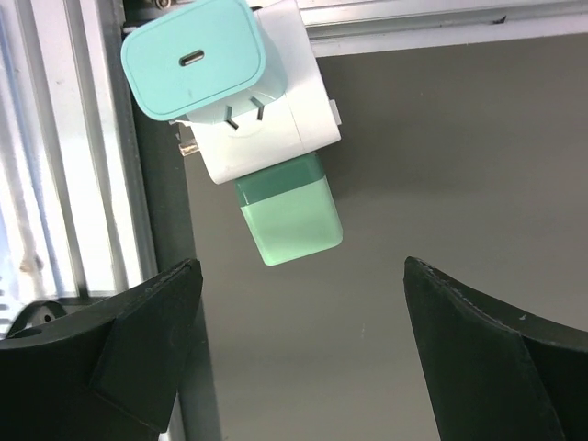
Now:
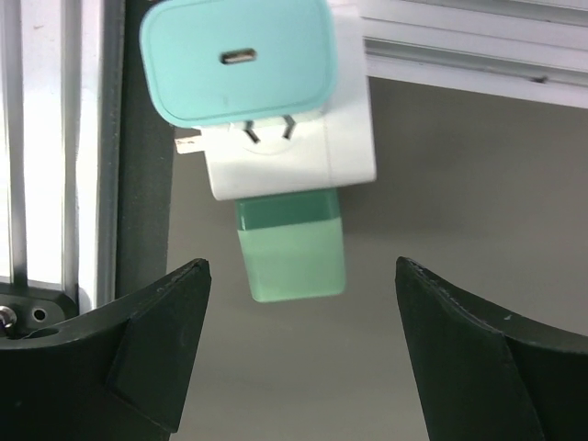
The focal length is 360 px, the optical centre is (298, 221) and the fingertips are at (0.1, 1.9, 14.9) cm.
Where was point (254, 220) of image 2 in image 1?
[252, 195]
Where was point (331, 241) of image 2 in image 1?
[320, 200]
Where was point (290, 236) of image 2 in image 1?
[285, 202]
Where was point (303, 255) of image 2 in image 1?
[299, 217]
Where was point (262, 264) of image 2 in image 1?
[266, 231]
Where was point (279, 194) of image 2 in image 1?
[267, 168]
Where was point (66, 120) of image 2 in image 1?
[94, 152]
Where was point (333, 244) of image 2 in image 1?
[324, 202]
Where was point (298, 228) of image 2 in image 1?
[290, 194]
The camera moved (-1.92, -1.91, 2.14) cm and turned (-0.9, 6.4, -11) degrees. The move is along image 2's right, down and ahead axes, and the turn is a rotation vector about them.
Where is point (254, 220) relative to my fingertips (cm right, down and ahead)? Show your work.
In image 1: (252, 195)
Lens distortion: small
Corrected for the turn = (252, 195) rotated by (0.9, -6.4, 11) degrees = (217, 176)
Shift in y = 176 − 220 = -44 px
Pixels from centre = 176 − 221 = -45 px
Depth = (focal length × move down − pixels from centre × move ahead) / shift = (360 × (-1.91) − (-45) × 2.14) / (-44) = (-687.6 − (-96.3)) / (-44) = -591.3 / (-44) = 13.4 cm
Right of the camera = (x − centre x) × depth / focal length = (254 − 298) × 13.4 / 360 = -1.6 cm
Down from the camera = (y − centre y) × depth / focal length = (220 − 221) × 13.4 / 360 = 0.0 cm
Offset = (right, down, depth) − fingertips = (-1.6, 0.0, 13.4) − (0.1, 1.9, 14.9) = (-1.7, -1.9, -1.5) cm
Between the fingers? no
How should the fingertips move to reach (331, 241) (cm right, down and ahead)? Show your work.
In image 1: (320, 200)
Lens distortion: small
Corrected for the turn = (320, 200) rotated by (0.9, -6.4, 11) degrees = (284, 195)
Shift in x = 284 − 331 = -47 px
Pixels from centre = 284 − 298 = -14 px
Depth = (focal length × move right − pixels from centre × move ahead) / shift = (360 × (-1.92) − (-14) × 2.14) / (-47) = (-691.2 − (-29.96)) / (-47) = -661.24 / (-47) = 14.1 cm
Right of the camera = (x − centre x) × depth / focal length = (331 − 298) × 14.1 / 360 = 1.3 cm
Down from the camera = (y − centre y) × depth / focal length = (241 − 221) × 14.1 / 360 = 0.8 cm
Offset = (right, down, depth) − fingertips = (1.3, 0.8, 14.1) − (0.1, 1.9, 14.9) = (1.2, -1.1, -0.8) cm
Between the fingers? maybe
